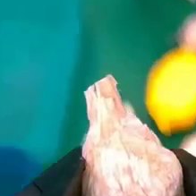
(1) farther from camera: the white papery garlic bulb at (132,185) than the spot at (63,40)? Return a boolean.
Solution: false
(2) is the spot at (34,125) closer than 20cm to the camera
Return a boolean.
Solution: false
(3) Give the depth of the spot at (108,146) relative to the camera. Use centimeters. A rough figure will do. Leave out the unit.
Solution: 9
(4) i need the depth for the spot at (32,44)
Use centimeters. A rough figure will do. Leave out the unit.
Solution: 31
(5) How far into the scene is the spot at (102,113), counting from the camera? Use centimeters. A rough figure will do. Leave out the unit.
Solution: 10
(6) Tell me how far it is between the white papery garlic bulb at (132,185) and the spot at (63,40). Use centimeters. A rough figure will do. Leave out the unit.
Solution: 24
